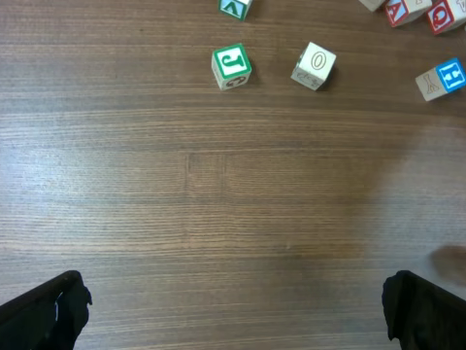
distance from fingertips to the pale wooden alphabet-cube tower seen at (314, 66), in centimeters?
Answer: 26.3
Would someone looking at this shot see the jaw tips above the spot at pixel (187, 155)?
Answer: no
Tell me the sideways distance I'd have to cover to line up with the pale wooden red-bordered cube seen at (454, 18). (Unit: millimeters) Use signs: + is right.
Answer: 228
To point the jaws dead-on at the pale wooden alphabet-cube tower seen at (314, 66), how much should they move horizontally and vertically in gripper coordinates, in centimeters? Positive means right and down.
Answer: 7.1, -3.3
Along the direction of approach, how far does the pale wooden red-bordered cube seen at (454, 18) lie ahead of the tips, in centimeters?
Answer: 30.2
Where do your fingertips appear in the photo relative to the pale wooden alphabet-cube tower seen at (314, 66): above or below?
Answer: below
